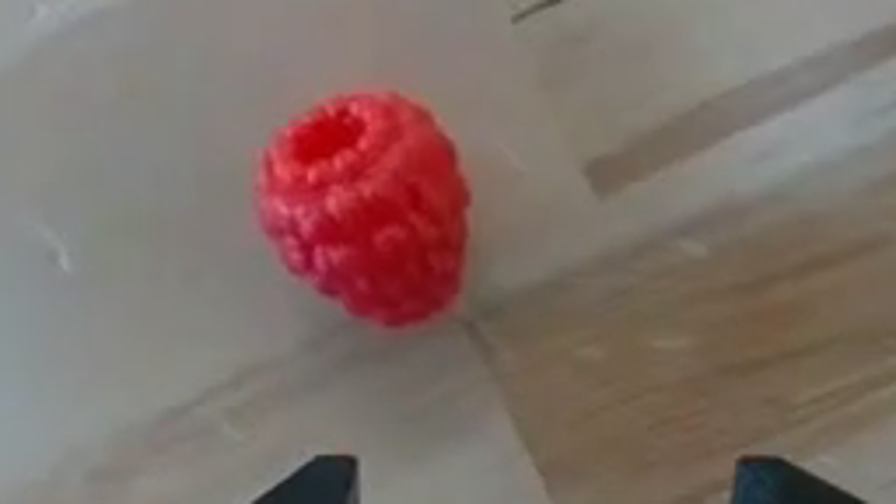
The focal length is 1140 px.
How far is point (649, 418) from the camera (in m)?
0.15
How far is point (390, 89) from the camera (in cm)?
13.5
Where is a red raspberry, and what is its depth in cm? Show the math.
Position in the image: (358, 190)
Endpoints: (362, 96), (362, 316)
Apparent size = 316 - 96 = 220 px
True size: about 2.5 cm
Distance = focal length * true size / apparent size = 1140 * 2.5 / 220 = 13.0 cm
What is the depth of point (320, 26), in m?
0.13
